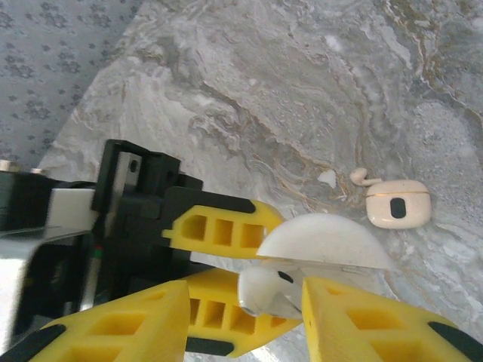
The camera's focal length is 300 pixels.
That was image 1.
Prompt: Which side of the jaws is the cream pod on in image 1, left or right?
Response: right

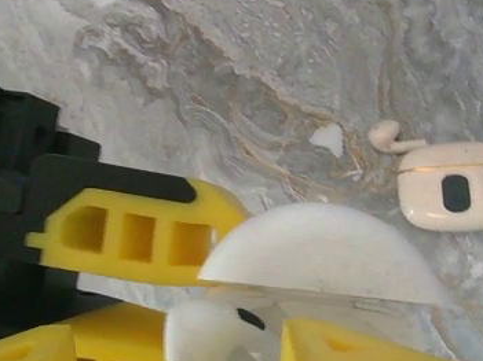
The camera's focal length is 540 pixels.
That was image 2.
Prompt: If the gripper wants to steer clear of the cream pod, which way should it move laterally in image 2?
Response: left

